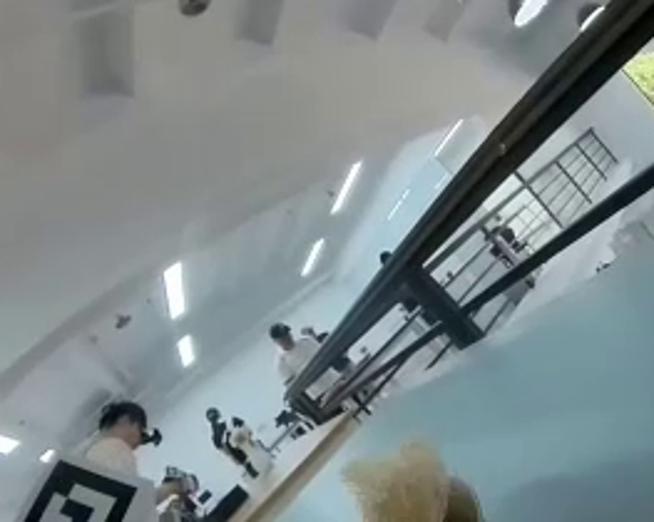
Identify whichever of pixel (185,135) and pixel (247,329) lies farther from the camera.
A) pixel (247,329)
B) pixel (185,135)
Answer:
A
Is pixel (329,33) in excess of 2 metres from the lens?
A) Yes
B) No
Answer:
A
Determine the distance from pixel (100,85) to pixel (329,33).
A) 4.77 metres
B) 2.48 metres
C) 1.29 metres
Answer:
B
